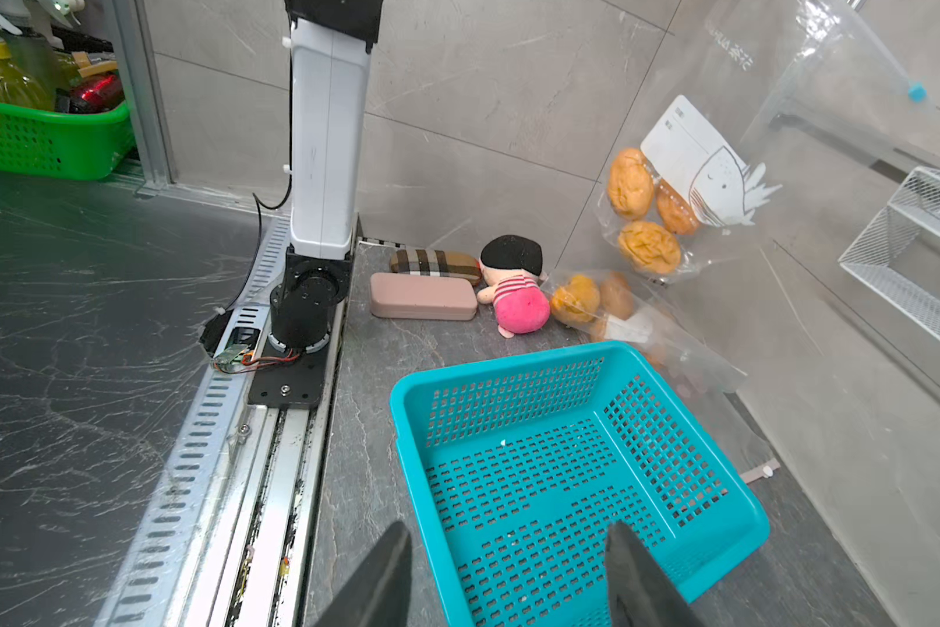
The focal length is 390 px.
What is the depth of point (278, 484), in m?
0.380
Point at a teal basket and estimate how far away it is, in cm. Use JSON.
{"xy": [552, 443], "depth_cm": 51.7}
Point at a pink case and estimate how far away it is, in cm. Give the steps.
Position in the image: (405, 295)
Edges: (370, 294), (475, 298)
Size in pixels = sqrt((475 - 370)^2 + (298 - 294)^2) = 105 px
Physical size ≈ 15.8 cm
Distance = focal length * physical size / size in pixels = 390 * 15.8 / 105 = 58.7 cm
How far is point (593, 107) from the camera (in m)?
0.705
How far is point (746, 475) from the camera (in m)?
0.591
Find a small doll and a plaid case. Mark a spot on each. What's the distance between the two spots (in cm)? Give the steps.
Small doll: at (509, 254), depth ≈ 67.4 cm
Plaid case: at (416, 261), depth ≈ 64.0 cm
Offset across the image ≈ 15.3 cm
Depth offset = 67.4 - 64.0 = 3.4 cm
Straight-line distance = sqrt(offset across the image^2 + depth offset^2) = sqrt(15.3^2 + 3.4^2) = 15.7 cm
